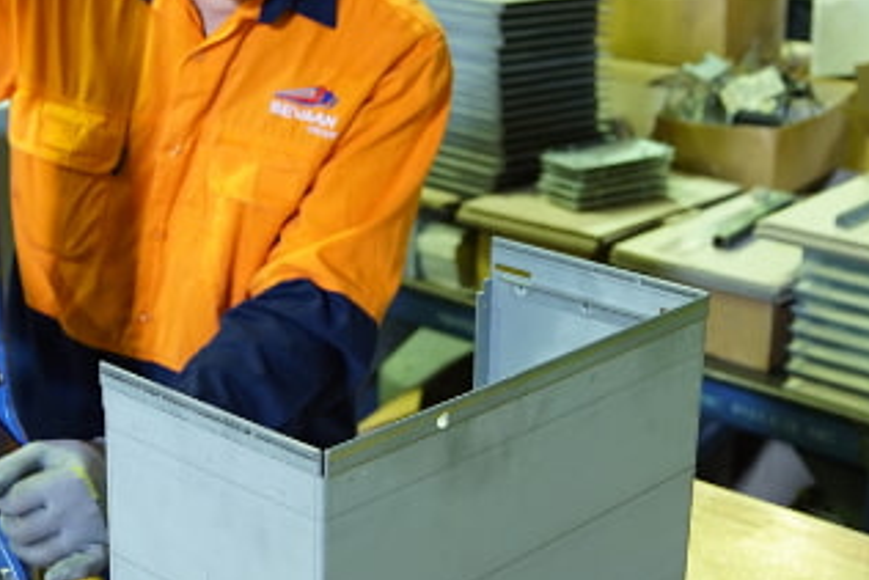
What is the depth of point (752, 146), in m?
2.600
